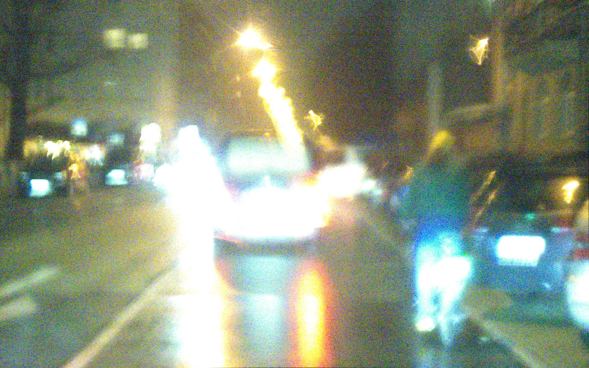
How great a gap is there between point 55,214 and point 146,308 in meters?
25.0

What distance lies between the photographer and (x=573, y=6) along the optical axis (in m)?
29.8

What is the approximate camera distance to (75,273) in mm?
13831

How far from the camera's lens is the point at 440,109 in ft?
228

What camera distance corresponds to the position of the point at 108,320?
9.83 meters

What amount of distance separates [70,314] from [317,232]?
715 centimetres

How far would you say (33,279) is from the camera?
41.7ft

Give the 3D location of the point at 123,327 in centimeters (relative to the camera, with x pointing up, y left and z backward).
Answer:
(-133, 154, -955)

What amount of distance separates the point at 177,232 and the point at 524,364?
1312 centimetres

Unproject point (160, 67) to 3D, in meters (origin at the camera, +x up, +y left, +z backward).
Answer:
(8.21, 9.71, -77.21)

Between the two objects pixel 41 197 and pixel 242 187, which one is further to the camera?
pixel 41 197

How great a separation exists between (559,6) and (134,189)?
25.8 meters

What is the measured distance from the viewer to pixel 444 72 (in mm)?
69553

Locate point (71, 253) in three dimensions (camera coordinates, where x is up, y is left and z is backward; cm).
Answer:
(-111, 336, -1599)

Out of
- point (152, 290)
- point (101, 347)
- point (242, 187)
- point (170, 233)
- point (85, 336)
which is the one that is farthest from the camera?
point (170, 233)

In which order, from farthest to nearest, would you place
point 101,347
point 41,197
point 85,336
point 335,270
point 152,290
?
point 41,197
point 335,270
point 152,290
point 85,336
point 101,347

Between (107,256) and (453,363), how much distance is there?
329 inches

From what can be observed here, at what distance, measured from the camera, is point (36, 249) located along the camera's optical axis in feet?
55.4

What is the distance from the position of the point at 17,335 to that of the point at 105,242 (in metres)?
10.4

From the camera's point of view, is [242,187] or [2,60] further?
[2,60]

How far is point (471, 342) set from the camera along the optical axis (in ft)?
28.8

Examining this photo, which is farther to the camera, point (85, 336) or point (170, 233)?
point (170, 233)

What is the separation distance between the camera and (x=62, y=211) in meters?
35.0
